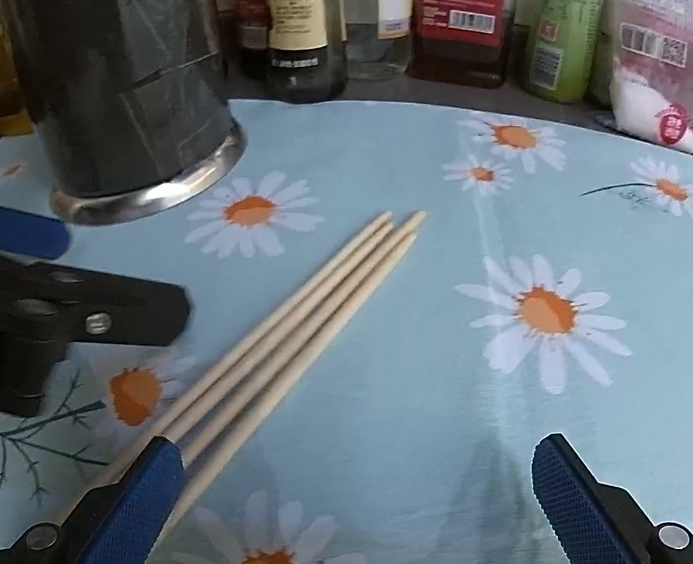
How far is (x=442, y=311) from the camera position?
16.3 cm

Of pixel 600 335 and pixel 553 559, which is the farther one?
pixel 600 335

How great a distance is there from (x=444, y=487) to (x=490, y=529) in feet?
0.059

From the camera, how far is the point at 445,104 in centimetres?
28.8

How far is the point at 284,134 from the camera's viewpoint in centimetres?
25.4

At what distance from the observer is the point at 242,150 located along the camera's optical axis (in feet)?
0.797

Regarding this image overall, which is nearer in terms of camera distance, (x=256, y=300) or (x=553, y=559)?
(x=553, y=559)

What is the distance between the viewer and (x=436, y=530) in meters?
0.109

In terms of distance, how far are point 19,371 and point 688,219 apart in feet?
0.966

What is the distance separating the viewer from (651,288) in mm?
171

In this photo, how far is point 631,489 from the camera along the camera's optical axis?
0.112m

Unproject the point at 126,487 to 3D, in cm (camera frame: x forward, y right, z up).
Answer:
(8.0, -4.6, -4.1)

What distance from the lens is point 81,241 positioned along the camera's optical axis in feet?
0.641

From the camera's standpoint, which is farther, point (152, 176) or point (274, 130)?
point (274, 130)

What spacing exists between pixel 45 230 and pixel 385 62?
9.74 inches

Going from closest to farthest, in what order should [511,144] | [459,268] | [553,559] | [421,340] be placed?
[553,559]
[421,340]
[459,268]
[511,144]

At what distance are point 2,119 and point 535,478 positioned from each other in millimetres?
421

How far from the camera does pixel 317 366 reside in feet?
0.480

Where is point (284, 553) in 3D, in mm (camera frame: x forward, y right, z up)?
(105, -16, -70)

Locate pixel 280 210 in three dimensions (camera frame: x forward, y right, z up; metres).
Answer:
(0.204, -0.029, 0.032)

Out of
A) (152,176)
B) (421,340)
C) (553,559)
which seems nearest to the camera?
(553,559)

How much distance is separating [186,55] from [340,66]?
12.4 cm

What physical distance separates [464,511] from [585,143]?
0.239 meters
